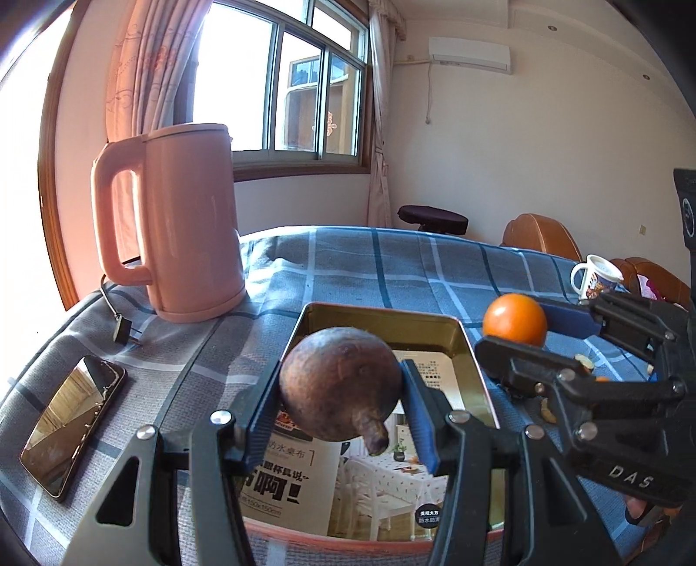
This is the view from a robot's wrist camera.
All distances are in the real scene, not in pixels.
The distance separating the spot at pixel (277,343) and the spot at pixel (451,205) is roughly 99.6 inches.
The additional distance from the camera to the spot at pixel (428,159), beyond the spot at pixel (277,343), is 77.1 inches.
The spot at pixel (450,110) appears at a camera distance of 75.0 inches.
The spot at pixel (450,110) and the spot at pixel (387,352) sit about 108.1 inches from each other.
The Euclidean distance from the spot at pixel (428,159) to the spot at pixel (152,153) measures 101.5 inches.
The spot at pixel (451,205) is at a depth of 91.3 inches.
Between the spot at pixel (387,352) and the spot at pixel (182,199), the one that lies farther from the camera is the spot at pixel (182,199).
The camera sees the spot at pixel (152,153) at a depth of 7.6 inches.
